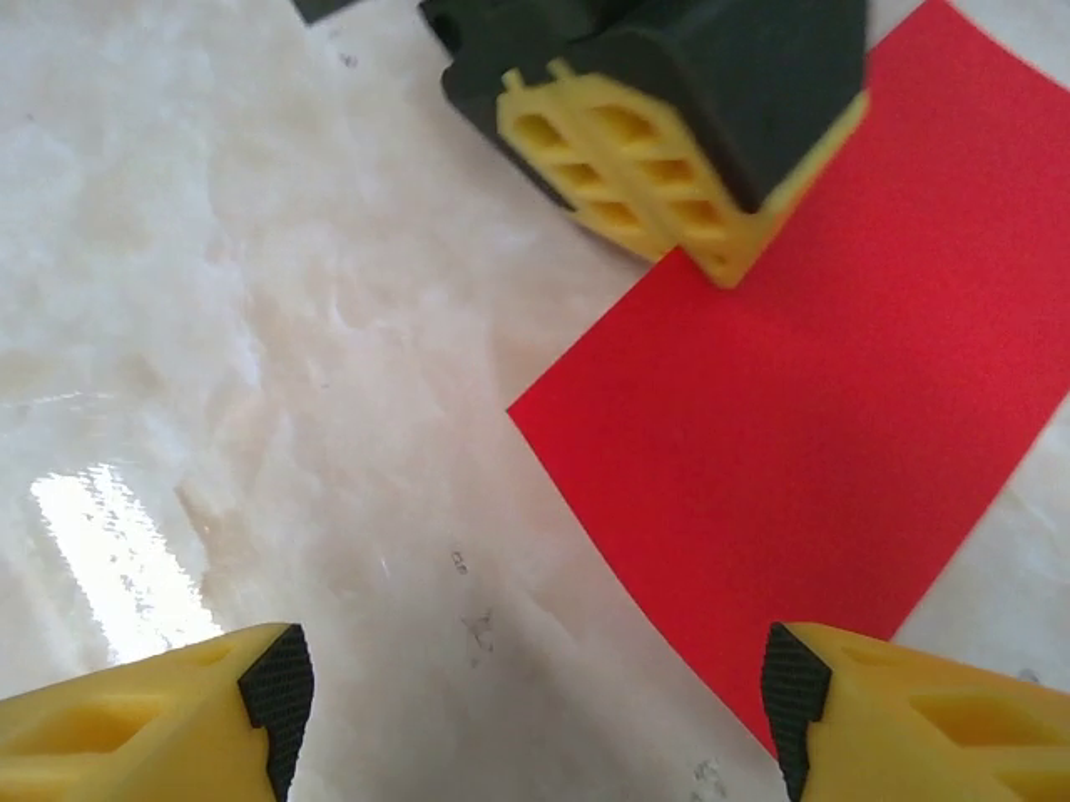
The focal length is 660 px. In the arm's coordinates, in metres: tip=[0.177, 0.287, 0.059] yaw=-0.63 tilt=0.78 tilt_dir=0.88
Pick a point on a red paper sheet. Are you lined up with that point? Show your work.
Red paper sheet: pixel (778, 450)
Where the gripper would land if lowered vertically: (524, 647)
Offset right in the image ≈ 0.061 m
Offset up in the image ≈ 0.044 m
Image right, in the arm's axes = (cos(yaw), sin(yaw)) = (cos(-0.63), sin(-0.63)) = (0.808, -0.589)
Image up, in the arm's axes = (-sin(yaw), cos(yaw)) = (0.589, 0.808)
Move = offset right × image right + offset up × image up = 0.061 × (0.808, -0.589) + 0.044 × (0.589, 0.808) = (0.075, 0.000) m
Target = tip + move = (0.177, 0.287) + (0.075, 0.000) = (0.252, 0.287) m
Length of the move = √(0.075² + 0.000²) = 0.075 m
Lined up (within 0.02 m)? 0.075 ≥ 0.02, so no
